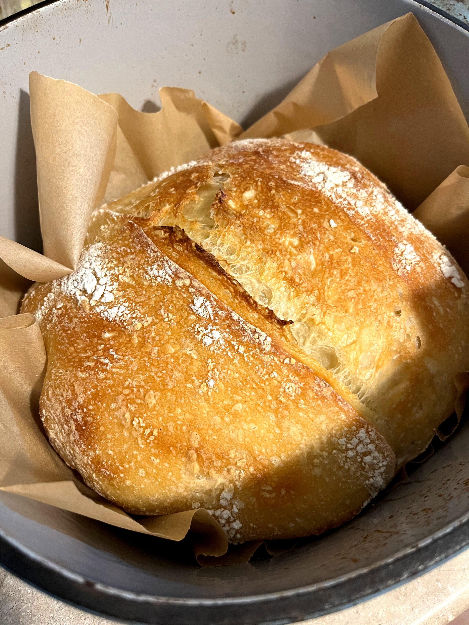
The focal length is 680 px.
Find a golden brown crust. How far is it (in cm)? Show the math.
Pixel: (192, 399)
Edge pixels: (32, 289), (352, 514)
Size in the image = √((352 - 32)² + (514 - 289)²) = 391 px
Real size ≈ 18.5 cm
Depth = focal length × real size / size in the image = 680 × 18.5 / 391 = 32.2 cm
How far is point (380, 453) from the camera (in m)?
0.325
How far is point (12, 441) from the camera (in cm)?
32.2
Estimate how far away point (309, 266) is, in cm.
33.4
